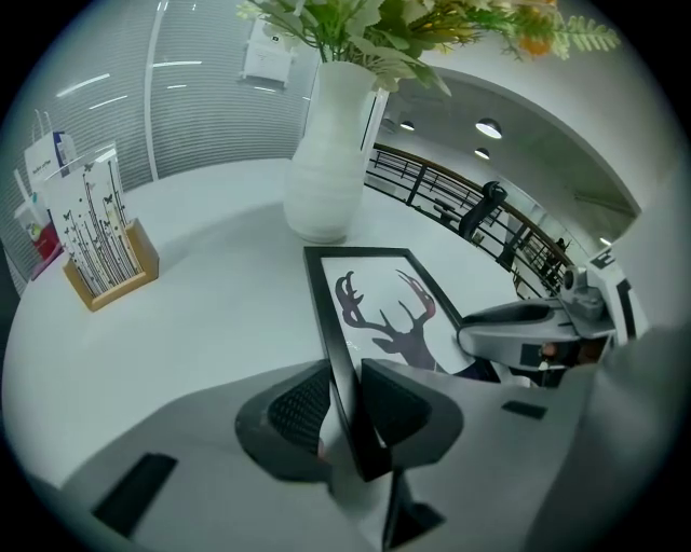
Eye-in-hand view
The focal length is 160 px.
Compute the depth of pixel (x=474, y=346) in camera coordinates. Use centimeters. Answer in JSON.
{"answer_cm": 11.4}
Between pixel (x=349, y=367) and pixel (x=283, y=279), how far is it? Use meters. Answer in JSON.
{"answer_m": 0.101}
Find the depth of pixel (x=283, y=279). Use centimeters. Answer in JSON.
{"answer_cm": 15.5}
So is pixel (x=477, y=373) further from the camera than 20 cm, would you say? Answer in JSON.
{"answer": false}
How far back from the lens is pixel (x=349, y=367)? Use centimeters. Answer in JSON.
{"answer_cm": 11.7}
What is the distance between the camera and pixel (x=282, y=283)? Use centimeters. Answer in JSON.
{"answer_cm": 15.2}
